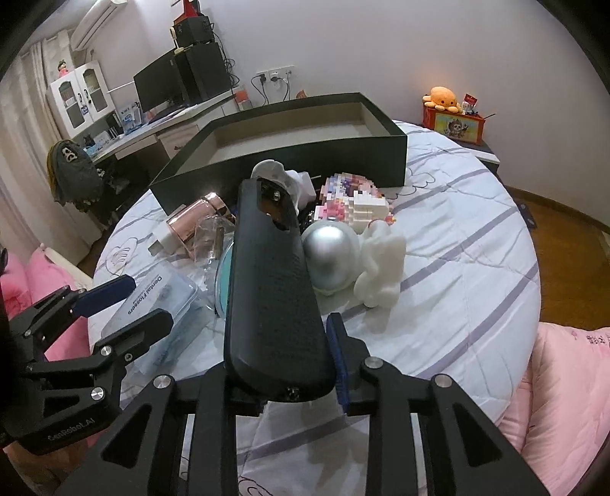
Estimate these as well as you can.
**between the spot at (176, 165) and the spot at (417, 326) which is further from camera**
The spot at (176, 165).

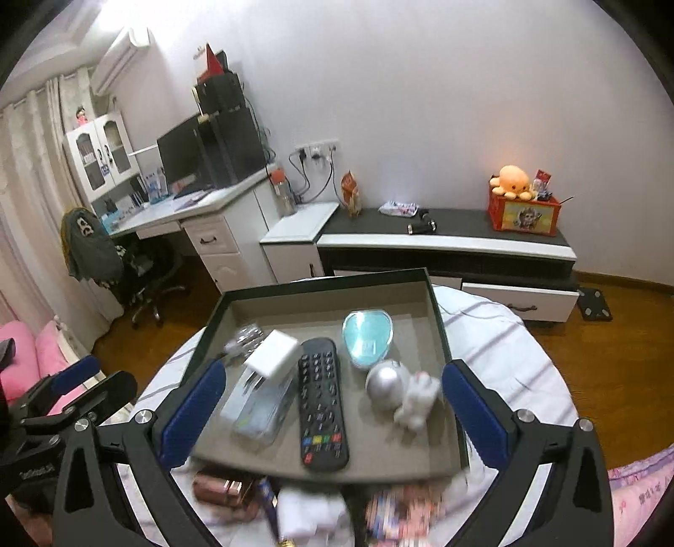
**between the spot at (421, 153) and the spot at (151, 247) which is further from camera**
The spot at (151, 247).

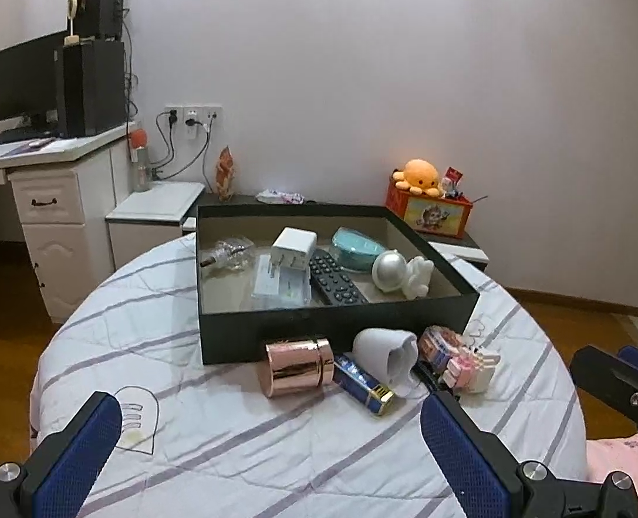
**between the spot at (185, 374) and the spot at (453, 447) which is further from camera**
The spot at (185, 374).

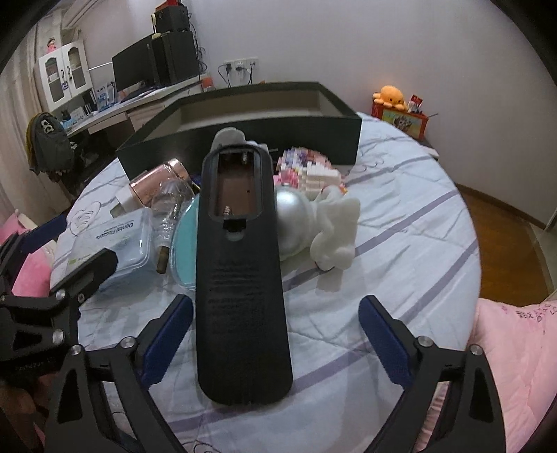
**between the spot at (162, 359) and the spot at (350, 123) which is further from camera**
The spot at (350, 123).

